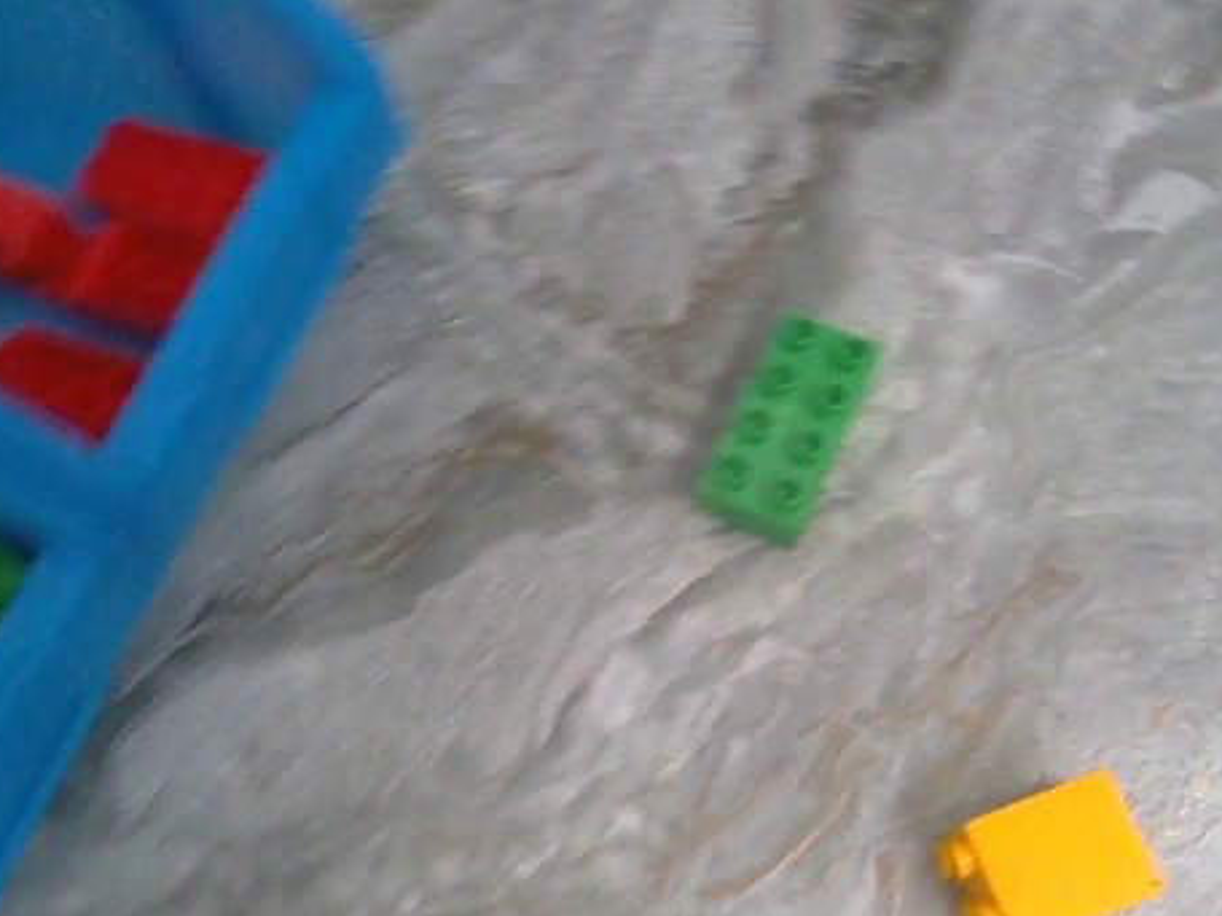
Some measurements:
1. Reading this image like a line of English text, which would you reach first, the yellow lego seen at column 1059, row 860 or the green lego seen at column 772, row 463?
The green lego.
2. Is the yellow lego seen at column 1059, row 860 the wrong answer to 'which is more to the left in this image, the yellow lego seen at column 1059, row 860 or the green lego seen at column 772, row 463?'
Yes.
